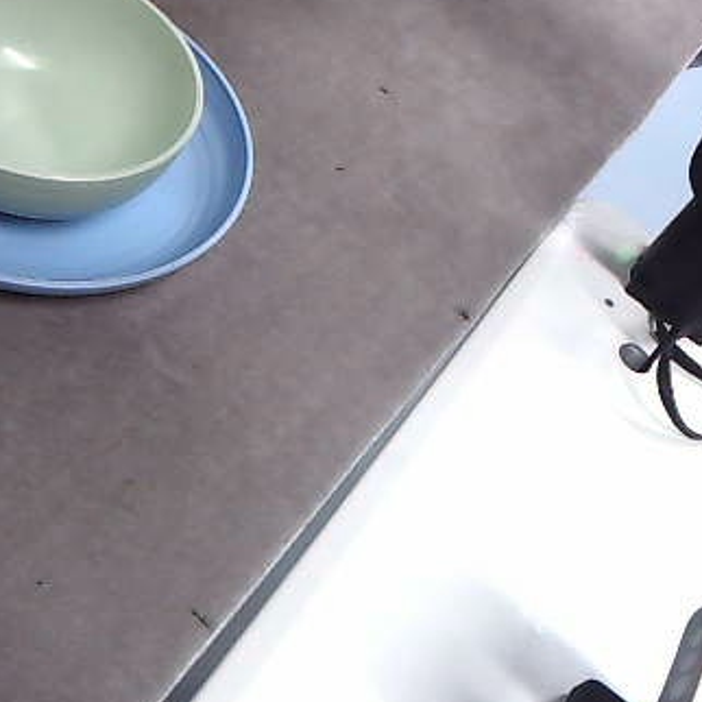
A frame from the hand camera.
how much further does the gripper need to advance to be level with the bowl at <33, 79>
approximately 39.1 centimeters
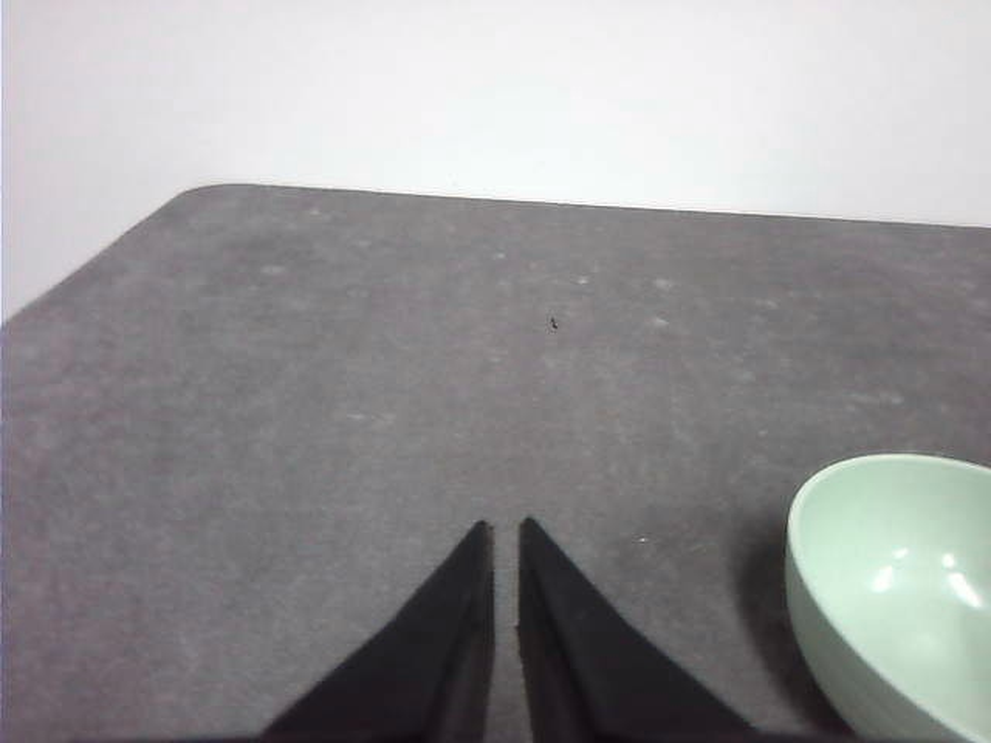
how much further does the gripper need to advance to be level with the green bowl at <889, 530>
approximately 13.2 centimeters
